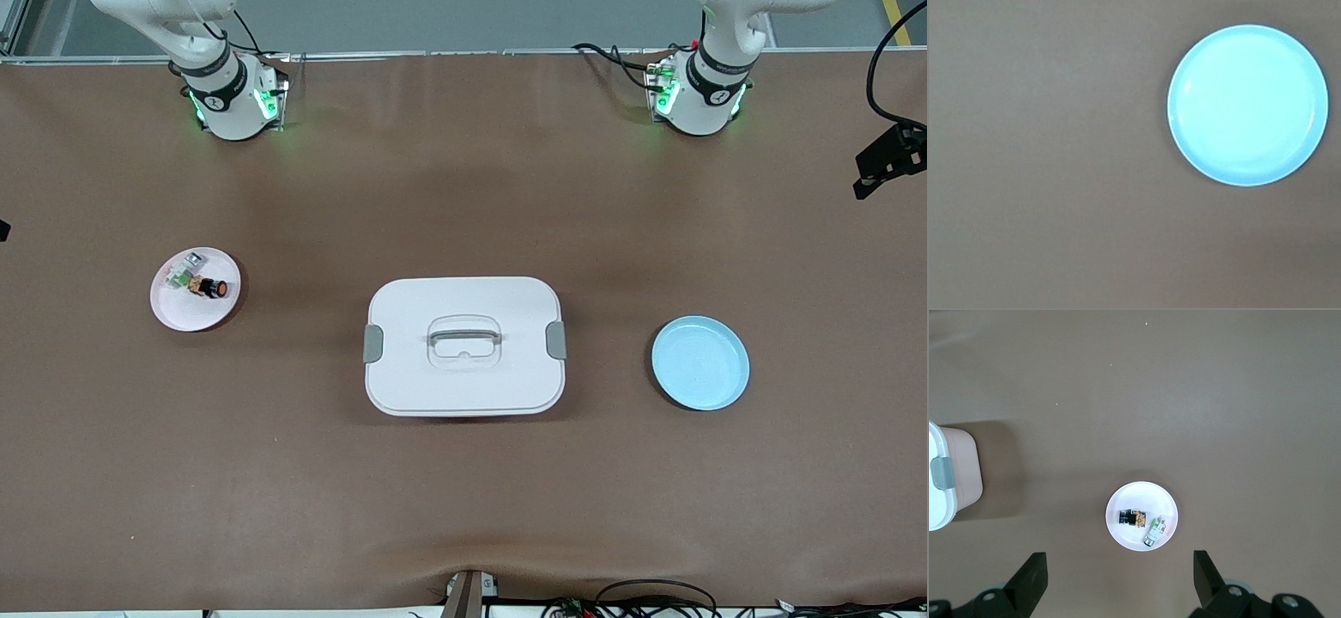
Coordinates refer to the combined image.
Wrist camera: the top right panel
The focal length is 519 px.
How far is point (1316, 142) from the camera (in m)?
0.608
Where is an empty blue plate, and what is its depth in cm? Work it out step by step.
Position in the image: (1246, 106)
Endpoints: (1190, 162), (1304, 49)
Apparent span = sqrt((1304 - 1190)**2 + (162 - 49)**2) = 161 px
Real span ~ 18.7 cm
Distance = focal length * real span / apparent span = 519 * 18.7 / 161 = 60.3 cm
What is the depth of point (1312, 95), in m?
0.605
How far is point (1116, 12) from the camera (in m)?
0.610
